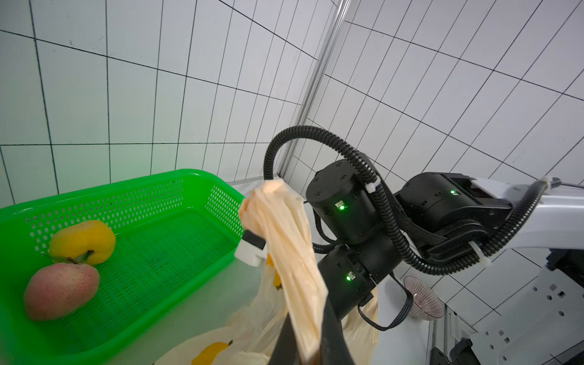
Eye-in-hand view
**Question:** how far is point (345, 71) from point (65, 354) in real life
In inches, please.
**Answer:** 34.6

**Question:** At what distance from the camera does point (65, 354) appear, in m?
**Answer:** 0.282

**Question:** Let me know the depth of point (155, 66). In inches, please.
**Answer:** 17.0

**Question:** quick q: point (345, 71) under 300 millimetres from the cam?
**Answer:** no

